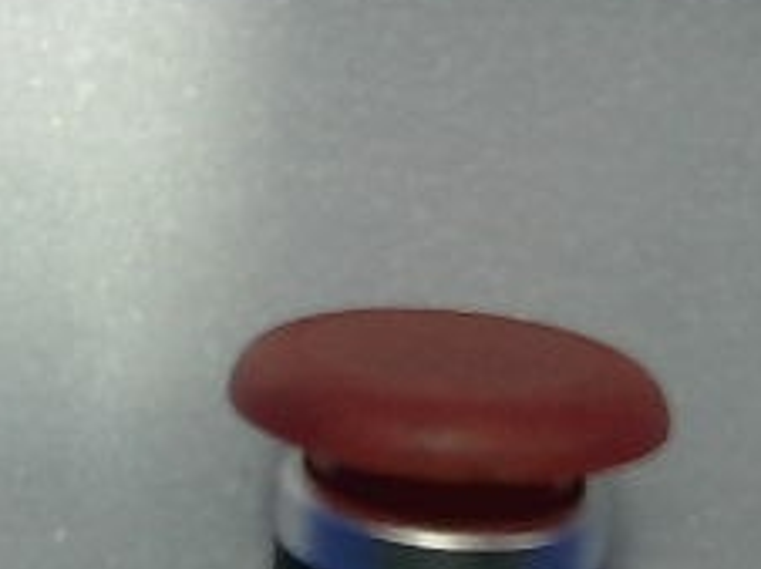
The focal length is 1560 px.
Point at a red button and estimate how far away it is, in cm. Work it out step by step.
Pixel: (429, 395)
Endpoints: (241, 361), (665, 440)
Apparent size = √((665 - 241)² + (440 - 361)²) = 431 px
True size ≈ 3.8 cm
Depth = focal length × true size / apparent size = 1560 × 3.8 / 431 = 13.8 cm
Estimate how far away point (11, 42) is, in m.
0.157
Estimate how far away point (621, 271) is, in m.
0.160
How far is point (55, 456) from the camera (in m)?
0.164
